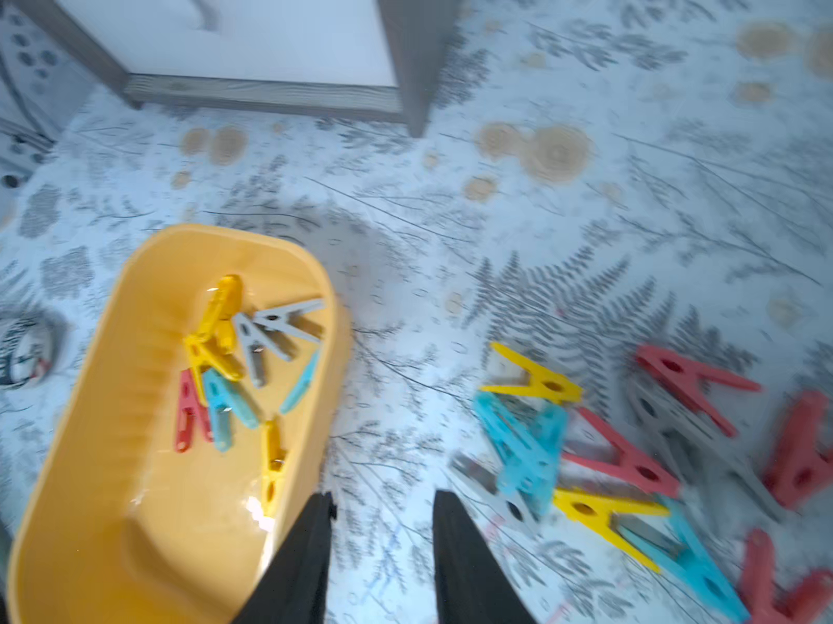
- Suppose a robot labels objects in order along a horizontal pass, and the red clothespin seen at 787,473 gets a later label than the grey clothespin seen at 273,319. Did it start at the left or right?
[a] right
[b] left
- [b]
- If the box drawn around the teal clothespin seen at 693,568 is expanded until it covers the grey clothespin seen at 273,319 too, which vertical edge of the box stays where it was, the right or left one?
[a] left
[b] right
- [b]
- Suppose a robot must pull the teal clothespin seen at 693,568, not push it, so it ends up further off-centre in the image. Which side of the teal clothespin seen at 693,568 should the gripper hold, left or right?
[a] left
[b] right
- [b]
